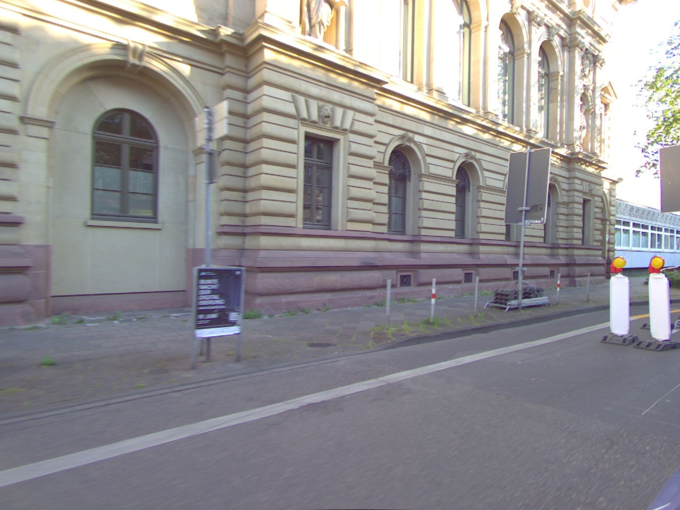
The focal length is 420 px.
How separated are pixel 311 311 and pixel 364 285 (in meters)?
1.85

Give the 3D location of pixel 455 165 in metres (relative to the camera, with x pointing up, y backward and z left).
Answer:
(2.81, -13.48, -3.77)

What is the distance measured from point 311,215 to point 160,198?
132 inches

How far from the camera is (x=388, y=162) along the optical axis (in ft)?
39.9

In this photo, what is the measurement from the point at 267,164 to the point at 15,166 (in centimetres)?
430

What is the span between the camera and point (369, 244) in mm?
10851

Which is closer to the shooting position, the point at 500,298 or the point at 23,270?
the point at 23,270

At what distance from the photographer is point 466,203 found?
48.5 ft

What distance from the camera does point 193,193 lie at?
9574mm

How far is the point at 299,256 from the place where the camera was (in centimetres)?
945

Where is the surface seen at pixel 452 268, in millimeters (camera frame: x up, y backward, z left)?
(-406, -13319, -3604)

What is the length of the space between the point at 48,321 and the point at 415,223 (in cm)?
930

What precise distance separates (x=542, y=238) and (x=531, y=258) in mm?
1560

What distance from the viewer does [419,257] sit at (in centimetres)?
1235

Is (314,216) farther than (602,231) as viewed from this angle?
No

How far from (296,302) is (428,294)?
4779mm

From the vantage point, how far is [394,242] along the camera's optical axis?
12.3 m

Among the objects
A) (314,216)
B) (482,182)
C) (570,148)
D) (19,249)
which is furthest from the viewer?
(570,148)

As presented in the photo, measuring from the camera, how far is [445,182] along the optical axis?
43.6ft

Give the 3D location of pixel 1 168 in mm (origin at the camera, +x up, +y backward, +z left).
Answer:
(1385, -7245, 5578)

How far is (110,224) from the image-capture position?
880 cm

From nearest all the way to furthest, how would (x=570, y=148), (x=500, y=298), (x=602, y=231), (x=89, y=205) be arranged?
1. (x=89, y=205)
2. (x=500, y=298)
3. (x=570, y=148)
4. (x=602, y=231)

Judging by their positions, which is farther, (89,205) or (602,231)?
(602,231)
